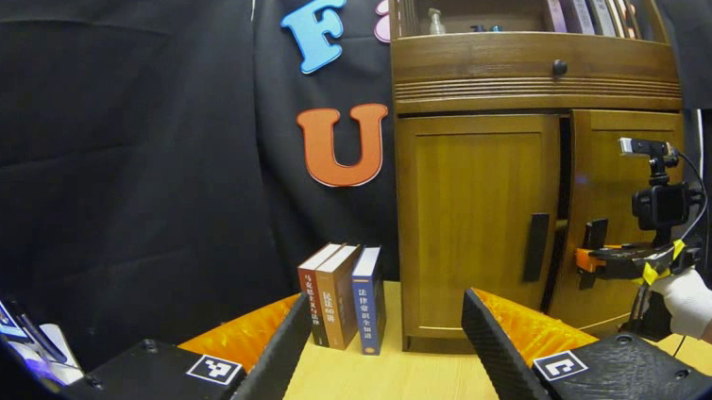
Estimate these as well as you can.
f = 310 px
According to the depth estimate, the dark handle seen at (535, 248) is 43.4cm from the camera.
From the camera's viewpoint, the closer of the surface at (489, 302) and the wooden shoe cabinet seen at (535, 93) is the surface at (489, 302).
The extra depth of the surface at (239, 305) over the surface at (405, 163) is 42.6cm.
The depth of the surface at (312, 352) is 63.2cm.
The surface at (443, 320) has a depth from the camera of 55.2cm.
